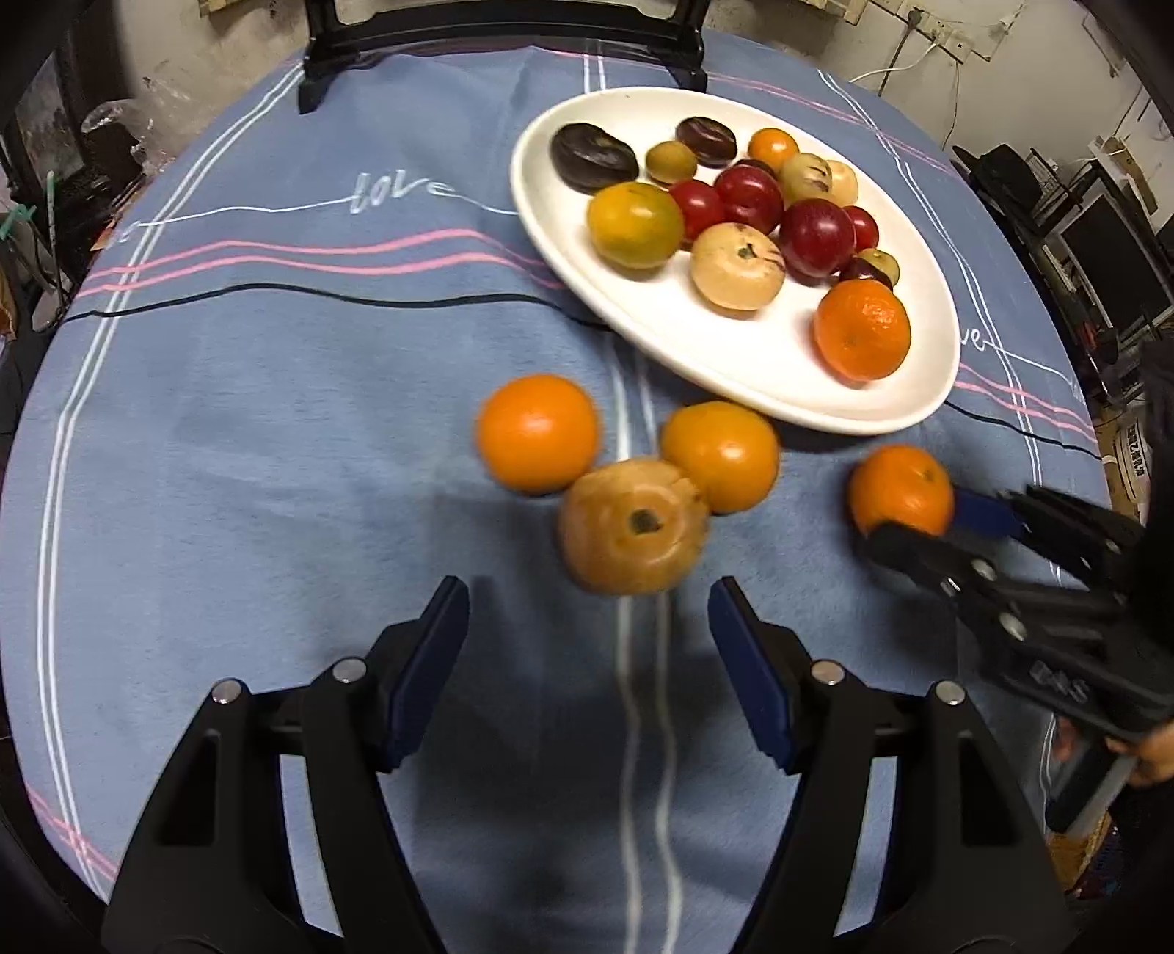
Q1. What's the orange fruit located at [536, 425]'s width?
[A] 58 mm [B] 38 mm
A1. B

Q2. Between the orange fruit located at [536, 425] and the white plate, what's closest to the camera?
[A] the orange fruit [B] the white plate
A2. A

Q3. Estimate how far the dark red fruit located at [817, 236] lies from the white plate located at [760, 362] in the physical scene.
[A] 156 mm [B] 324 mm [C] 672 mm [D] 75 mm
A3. D

